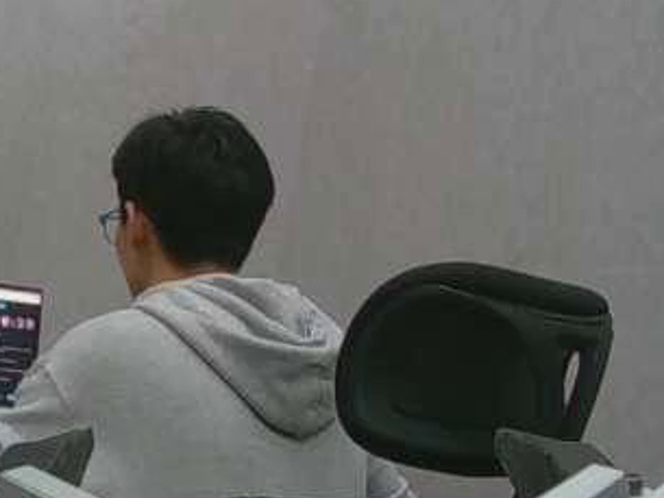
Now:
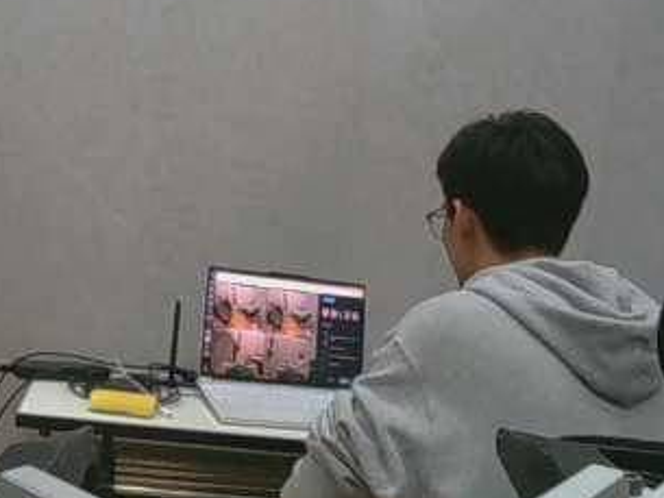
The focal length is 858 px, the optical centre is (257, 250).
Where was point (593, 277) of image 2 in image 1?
[272, 297]
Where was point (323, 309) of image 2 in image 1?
out of view
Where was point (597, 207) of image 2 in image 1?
[287, 222]
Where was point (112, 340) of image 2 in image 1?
out of view
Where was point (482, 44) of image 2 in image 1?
[183, 38]
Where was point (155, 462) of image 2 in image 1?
out of view
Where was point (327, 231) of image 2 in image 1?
[4, 228]
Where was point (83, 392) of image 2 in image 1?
out of view
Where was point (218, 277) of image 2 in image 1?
out of view
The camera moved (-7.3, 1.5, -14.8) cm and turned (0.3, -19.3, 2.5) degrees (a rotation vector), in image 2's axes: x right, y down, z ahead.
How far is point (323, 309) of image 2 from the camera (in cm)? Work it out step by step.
Same point in image 1: out of view, so can't triangulate
Depth by eye: about 178.5 cm
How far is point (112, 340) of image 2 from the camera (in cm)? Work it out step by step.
Same point in image 1: out of view, so can't triangulate
Depth by eye: about 189.7 cm
